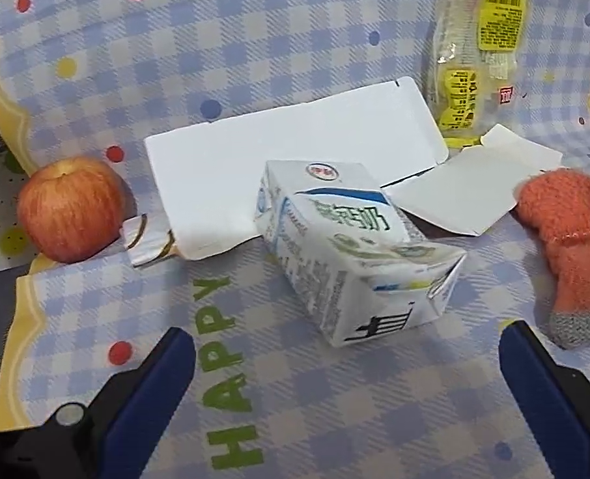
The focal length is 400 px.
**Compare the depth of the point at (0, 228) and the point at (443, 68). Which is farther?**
point at (0, 228)

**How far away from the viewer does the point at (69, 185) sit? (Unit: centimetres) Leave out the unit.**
23.4

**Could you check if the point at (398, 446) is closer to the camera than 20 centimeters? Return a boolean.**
True

